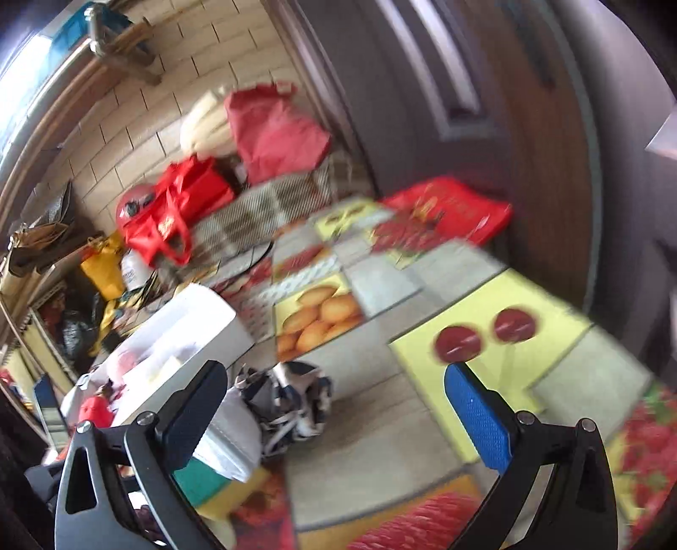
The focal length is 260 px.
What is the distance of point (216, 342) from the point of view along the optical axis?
0.250 meters

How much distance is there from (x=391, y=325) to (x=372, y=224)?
246 millimetres

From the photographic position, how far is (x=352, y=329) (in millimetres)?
240

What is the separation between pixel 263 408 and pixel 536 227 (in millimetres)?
373

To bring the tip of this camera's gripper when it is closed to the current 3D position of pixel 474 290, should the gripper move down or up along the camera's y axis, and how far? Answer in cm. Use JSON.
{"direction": "up", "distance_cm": 3.3}

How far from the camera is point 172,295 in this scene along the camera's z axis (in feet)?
2.019

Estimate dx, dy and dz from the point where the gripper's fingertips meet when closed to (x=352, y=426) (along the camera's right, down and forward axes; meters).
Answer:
(0.011, 0.056, 0.028)

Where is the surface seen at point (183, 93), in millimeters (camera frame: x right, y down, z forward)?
(-649, -830, 742)

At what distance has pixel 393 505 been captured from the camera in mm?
101

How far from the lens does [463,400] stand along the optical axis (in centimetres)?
8.8

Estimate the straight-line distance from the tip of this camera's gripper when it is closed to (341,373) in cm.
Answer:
8.0

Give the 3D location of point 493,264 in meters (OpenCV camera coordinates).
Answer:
(0.152, -0.022, 0.218)

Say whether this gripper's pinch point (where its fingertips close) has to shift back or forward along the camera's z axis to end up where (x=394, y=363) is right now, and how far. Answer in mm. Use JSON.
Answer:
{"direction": "forward", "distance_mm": 58}

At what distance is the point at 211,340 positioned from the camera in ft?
0.808

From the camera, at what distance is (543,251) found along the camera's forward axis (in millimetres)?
276

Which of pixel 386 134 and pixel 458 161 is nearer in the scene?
pixel 458 161

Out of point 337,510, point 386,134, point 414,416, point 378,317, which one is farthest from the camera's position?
point 386,134

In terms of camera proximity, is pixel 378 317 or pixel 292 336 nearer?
pixel 378 317

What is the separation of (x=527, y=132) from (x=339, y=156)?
1.750 ft

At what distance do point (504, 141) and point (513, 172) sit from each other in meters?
0.065

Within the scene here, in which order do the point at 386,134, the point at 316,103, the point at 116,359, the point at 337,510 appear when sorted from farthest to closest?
the point at 316,103
the point at 386,134
the point at 116,359
the point at 337,510

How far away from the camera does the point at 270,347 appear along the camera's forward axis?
273 millimetres

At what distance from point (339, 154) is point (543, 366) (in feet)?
2.256

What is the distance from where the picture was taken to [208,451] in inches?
4.26

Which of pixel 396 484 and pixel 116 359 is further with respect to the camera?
pixel 116 359

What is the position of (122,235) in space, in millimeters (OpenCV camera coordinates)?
(-835, -205, 762)

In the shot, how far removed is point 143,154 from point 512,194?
1336 millimetres
